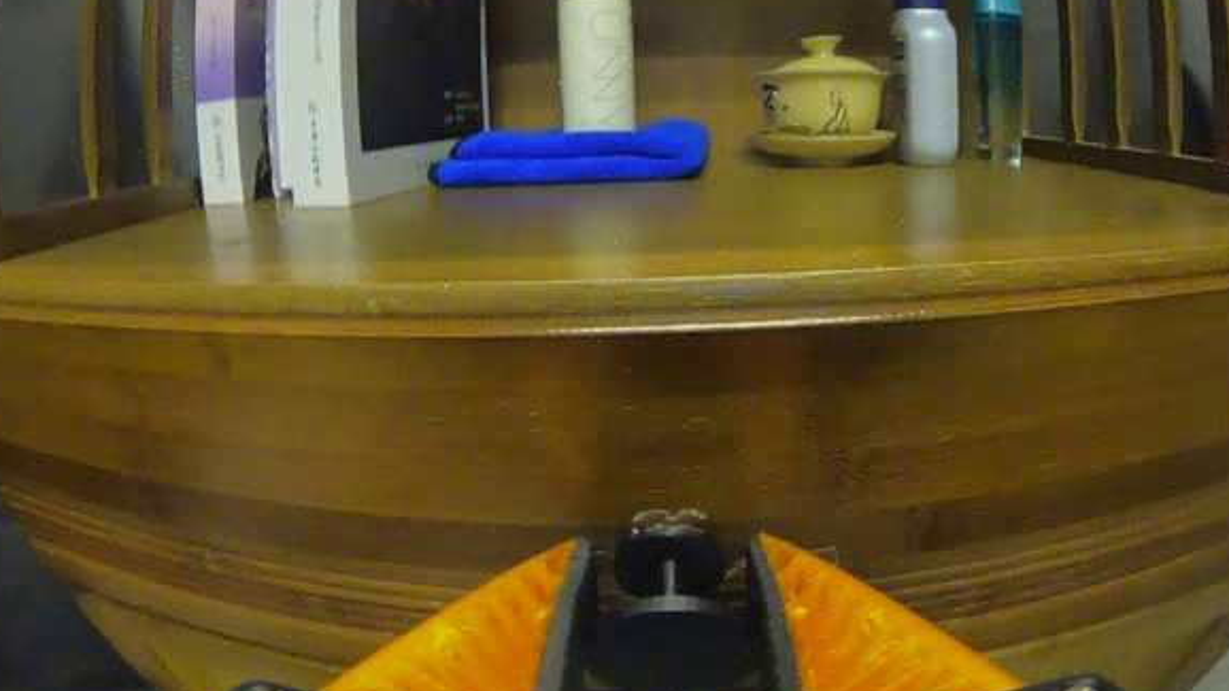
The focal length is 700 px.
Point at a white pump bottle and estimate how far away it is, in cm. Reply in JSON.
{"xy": [596, 26], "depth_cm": 37.1}
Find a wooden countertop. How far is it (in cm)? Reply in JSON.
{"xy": [947, 249], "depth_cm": 16.8}
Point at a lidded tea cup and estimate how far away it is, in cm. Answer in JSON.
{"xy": [826, 96], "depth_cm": 36.4}
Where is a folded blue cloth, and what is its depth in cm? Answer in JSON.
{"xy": [573, 152], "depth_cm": 34.9}
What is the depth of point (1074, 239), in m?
0.17
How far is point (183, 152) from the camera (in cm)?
30.7
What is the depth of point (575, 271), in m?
0.16
